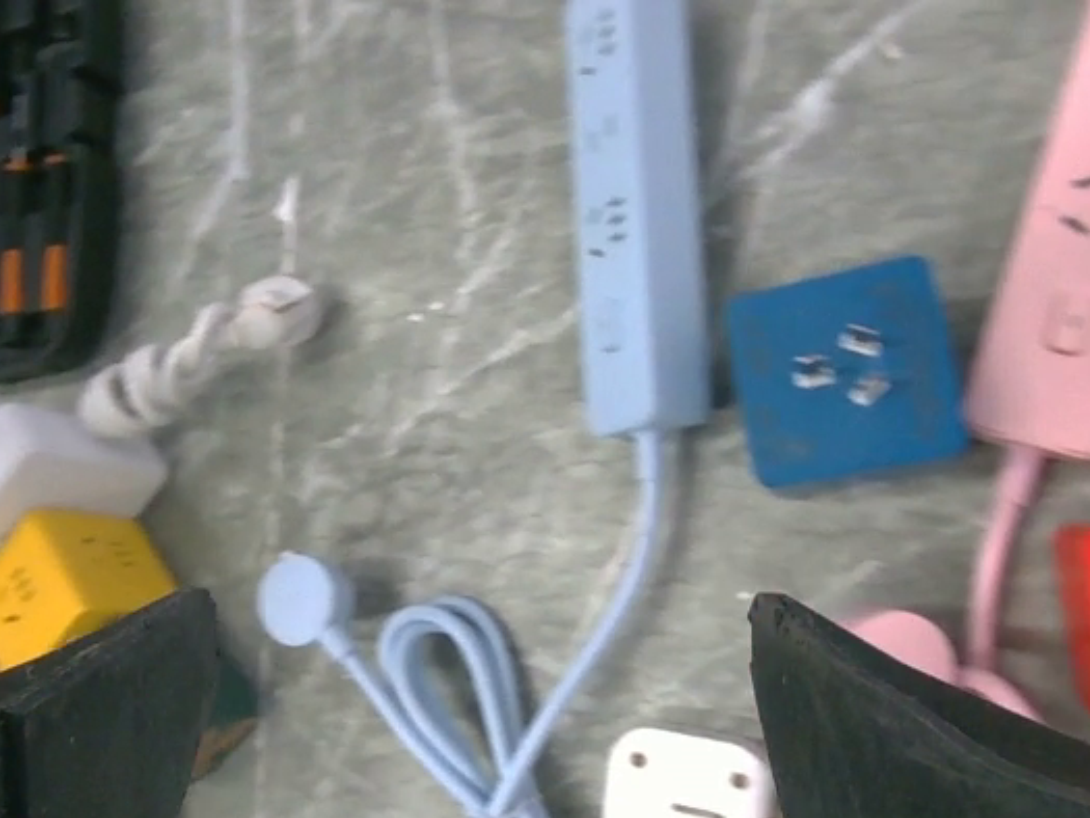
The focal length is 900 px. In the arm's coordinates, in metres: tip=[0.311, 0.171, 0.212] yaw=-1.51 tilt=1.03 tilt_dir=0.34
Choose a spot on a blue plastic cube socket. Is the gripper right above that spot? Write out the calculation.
Blue plastic cube socket: pixel (843, 364)
Spot straight below the gripper: (728, 592)
Error right in the image ≈ 0.048 m
Error up in the image ≈ 0.067 m
Image right, in the arm's axes = (cos(yaw), sin(yaw)) = (cos(-1.51), sin(-1.51)) = (0.061, -0.998)
Image up, in the arm's axes = (-sin(yaw), cos(yaw)) = (0.998, 0.061)
Move = error right × image right + error up × image up = 0.048 × (0.061, -0.998) + 0.067 × (0.998, 0.061) = (0.070, -0.044) m
New position = tip + move = (0.311, 0.171) + (0.070, -0.044) = (0.381, 0.127) m
Length of the move = √(0.070² + (-0.044)²) = 0.083 m
Lined up (within 0.02 m)? 0.083 ≥ 0.02, so no
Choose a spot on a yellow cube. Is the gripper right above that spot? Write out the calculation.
Yellow cube: pixel (73, 576)
Spot straight below the gripper: (728, 592)
Error right in the image ≈ -0.255 m
Error up in the image ≈ 0.006 m
Image right, in the arm's axes = (cos(yaw), sin(yaw)) = (cos(-1.51), sin(-1.51)) = (0.061, -0.998)
Image up, in the arm's axes = (-sin(yaw), cos(yaw)) = (0.998, 0.061)
Move = error right × image right + error up × image up = -0.255 × (0.061, -0.998) + 0.006 × (0.998, 0.061) = (-0.010, 0.255) m
New position = tip + move = (0.311, 0.171) + (-0.010, 0.255) = (0.301, 0.426) m
Length of the move = √((-0.010)² + 0.255²) = 0.255 m
Lined up (within 0.02 m)? 0.255 ≥ 0.02, so no
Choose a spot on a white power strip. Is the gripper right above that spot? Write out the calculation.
White power strip: pixel (36, 466)
Spot straight below the gripper: (728, 592)
Error right in the image ≈ -0.270 m
Error up in the image ≈ 0.052 m
Image right, in the arm's axes = (cos(yaw), sin(yaw)) = (cos(-1.51), sin(-1.51)) = (0.061, -0.998)
Image up, in the arm's axes = (-sin(yaw), cos(yaw)) = (0.998, 0.061)
Move = error right × image right + error up × image up = -0.270 × (0.061, -0.998) + 0.052 × (0.998, 0.061) = (0.035, 0.273) m
New position = tip + move = (0.311, 0.171) + (0.035, 0.273) = (0.346, 0.444) m
Length of the move = √(0.035² + 0.273²) = 0.275 m
Lined up (within 0.02 m)? 0.275 ≥ 0.02, so no
